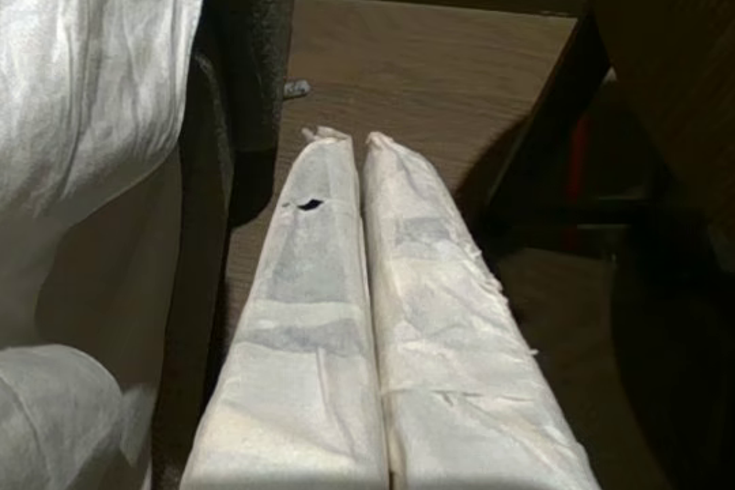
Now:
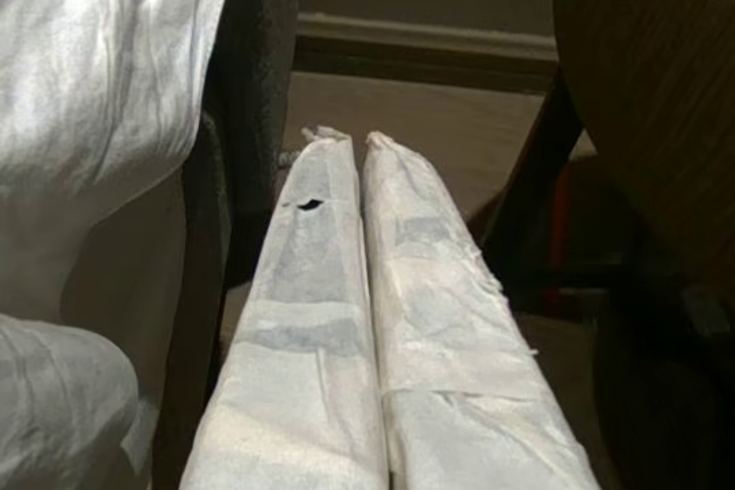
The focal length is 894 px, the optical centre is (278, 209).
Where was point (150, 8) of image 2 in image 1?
out of view
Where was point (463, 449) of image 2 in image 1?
on the gripper
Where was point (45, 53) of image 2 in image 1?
out of view
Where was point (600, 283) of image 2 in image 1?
[621, 218]
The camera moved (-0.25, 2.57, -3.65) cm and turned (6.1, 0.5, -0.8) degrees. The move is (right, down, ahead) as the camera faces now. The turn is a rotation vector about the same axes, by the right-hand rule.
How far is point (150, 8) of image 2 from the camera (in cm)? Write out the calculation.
In image 1: out of view, so can't triangulate
Depth ≈ 26.4 cm
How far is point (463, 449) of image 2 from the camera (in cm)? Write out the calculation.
In image 1: it moves with the camera, so can't triangulate
Depth ≈ 8.2 cm
